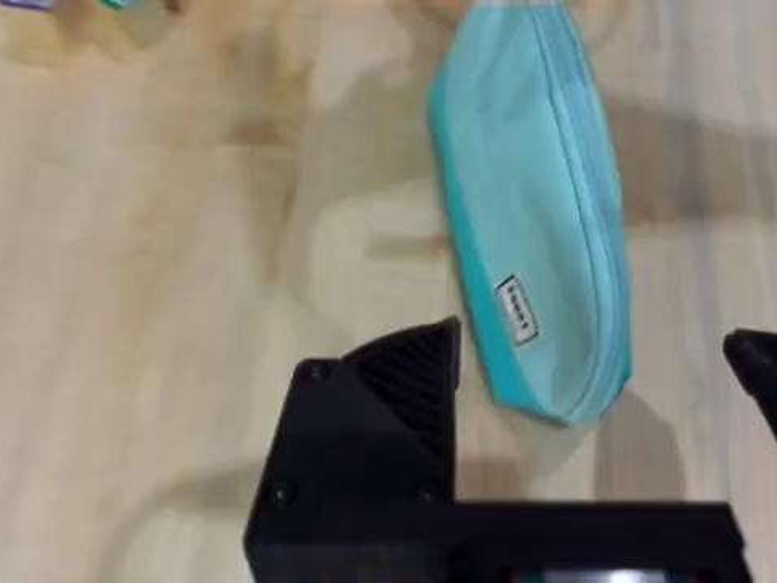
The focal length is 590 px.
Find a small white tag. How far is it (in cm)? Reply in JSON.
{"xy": [512, 298], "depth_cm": 28.1}
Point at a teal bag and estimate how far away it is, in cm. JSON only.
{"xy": [517, 115], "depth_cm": 26.8}
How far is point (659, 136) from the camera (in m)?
0.380
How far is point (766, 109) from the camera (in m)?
0.402
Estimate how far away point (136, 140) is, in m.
0.328
